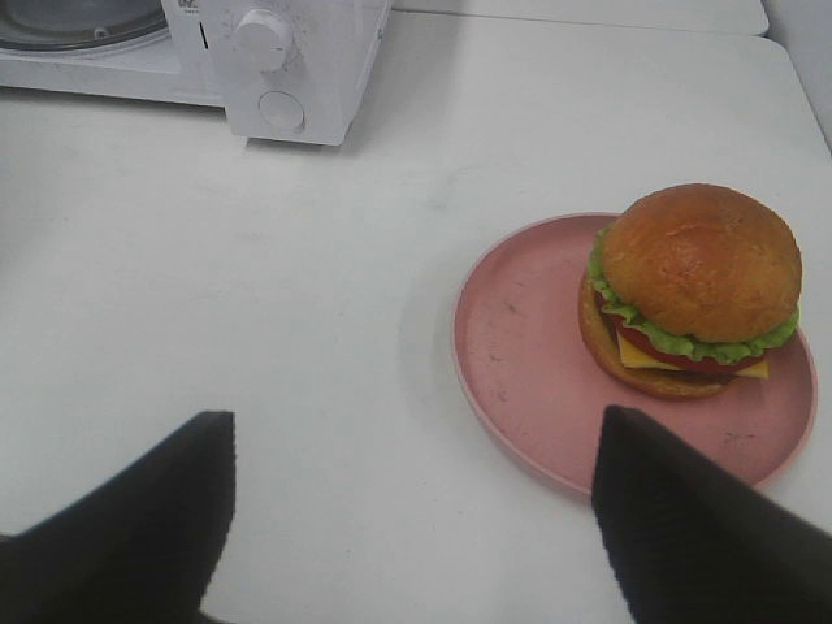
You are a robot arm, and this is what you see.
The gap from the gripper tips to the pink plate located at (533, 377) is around 11.5 inches.
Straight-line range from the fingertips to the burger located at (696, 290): 10.4 inches.
